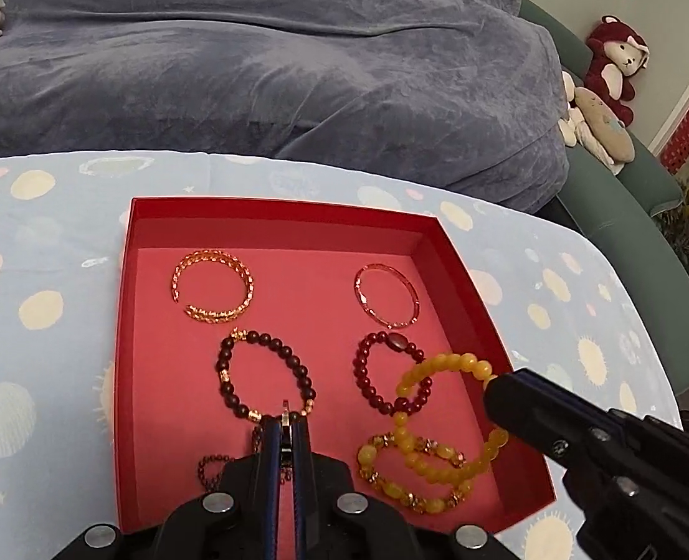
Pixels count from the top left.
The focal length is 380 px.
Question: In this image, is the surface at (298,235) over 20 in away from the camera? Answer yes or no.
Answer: no

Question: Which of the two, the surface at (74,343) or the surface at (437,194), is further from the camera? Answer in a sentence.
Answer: Comparing the surface at (74,343) with the surface at (437,194), the object at greater depth is the surface at (437,194).

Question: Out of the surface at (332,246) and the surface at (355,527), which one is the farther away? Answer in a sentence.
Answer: Depth comparison of the surface at (332,246) and the surface at (355,527): the farther is the surface at (332,246).

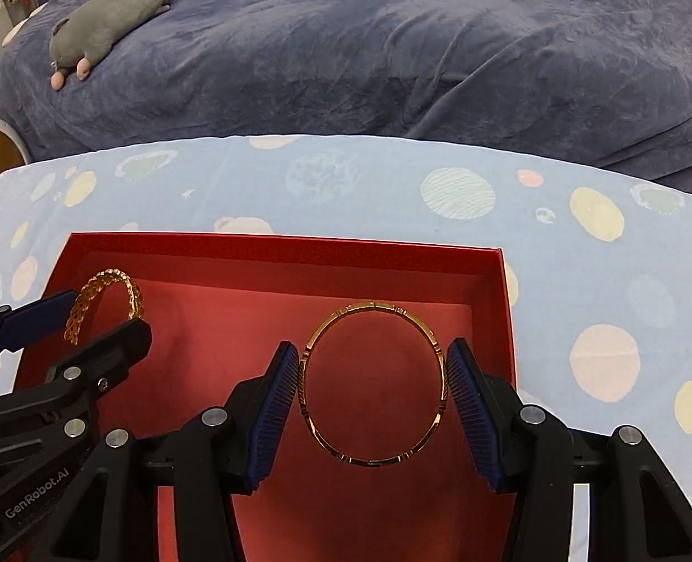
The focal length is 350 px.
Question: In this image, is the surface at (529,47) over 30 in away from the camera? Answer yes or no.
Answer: no

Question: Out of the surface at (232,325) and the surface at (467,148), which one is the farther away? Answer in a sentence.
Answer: Depth comparison of the surface at (232,325) and the surface at (467,148): the farther is the surface at (467,148).

